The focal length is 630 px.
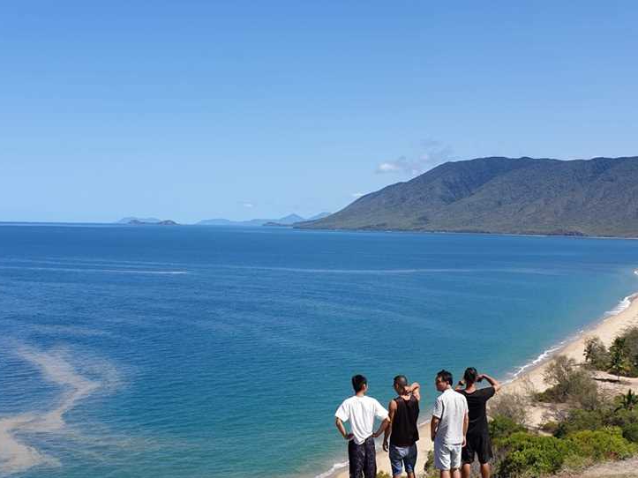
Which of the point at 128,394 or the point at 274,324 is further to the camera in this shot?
the point at 274,324

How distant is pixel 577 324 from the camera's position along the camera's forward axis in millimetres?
64103

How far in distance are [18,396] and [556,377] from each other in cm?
3118

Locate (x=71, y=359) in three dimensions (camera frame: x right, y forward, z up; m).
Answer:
(-17.58, 44.08, -8.58)

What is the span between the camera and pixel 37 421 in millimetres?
31235

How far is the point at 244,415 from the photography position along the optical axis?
3264cm

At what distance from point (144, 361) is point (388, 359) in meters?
17.5

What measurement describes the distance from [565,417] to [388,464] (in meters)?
11.0

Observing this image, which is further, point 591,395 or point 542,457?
point 591,395

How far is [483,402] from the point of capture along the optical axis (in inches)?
420

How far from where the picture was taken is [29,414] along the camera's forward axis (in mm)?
32086

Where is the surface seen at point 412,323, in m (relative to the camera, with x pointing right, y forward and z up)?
(9.16, 61.77, -8.28)

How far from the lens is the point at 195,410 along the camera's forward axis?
110 ft

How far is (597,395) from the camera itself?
33.5 metres

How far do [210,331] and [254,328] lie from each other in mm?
4033

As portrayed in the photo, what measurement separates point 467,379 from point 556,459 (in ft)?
23.6

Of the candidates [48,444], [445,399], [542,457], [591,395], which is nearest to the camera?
[445,399]

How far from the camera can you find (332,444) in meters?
29.0

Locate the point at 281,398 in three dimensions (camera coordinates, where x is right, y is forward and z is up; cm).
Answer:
(-213, 3586, -913)

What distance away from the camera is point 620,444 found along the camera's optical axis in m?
19.3

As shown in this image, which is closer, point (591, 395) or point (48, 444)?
point (48, 444)

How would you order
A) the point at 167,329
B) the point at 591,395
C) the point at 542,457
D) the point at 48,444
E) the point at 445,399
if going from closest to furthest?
the point at 445,399 → the point at 542,457 → the point at 48,444 → the point at 591,395 → the point at 167,329

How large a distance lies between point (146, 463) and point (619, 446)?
59.4ft
